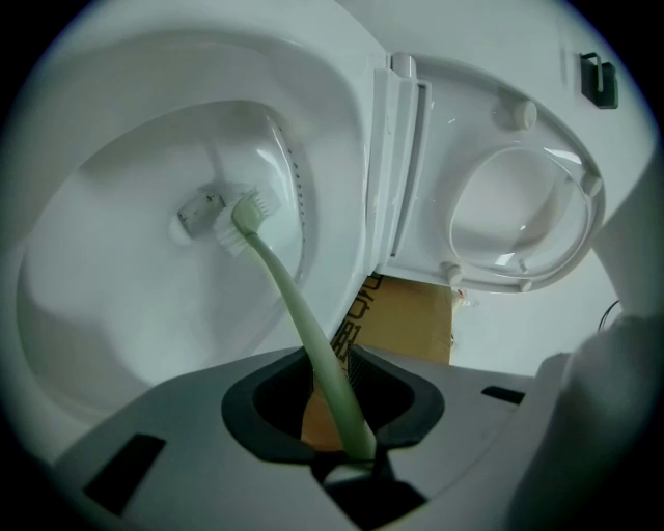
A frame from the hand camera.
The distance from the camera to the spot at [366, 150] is 0.15 m.
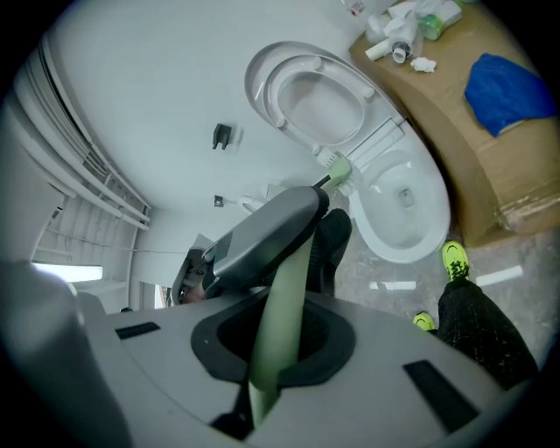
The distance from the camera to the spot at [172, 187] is 1.73 m.
